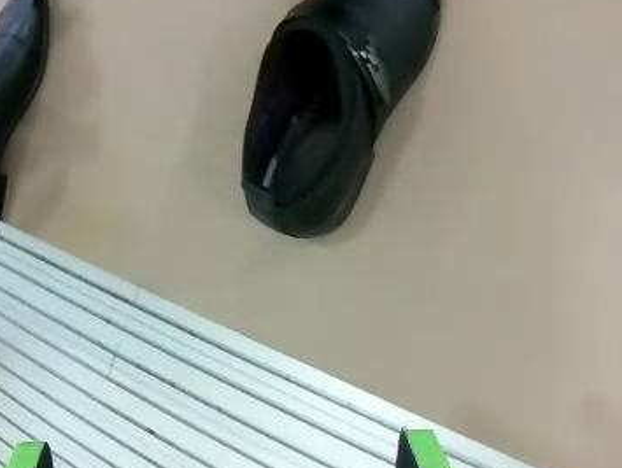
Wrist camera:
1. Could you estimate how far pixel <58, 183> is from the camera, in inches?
21.9 inches
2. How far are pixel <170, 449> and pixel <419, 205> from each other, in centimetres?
38.6 centimetres
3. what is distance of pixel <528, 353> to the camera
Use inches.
16.2 inches
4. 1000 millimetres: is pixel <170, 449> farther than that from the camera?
No
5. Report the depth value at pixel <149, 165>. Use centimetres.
52.4 centimetres
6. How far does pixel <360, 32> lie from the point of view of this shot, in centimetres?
39.3 centimetres
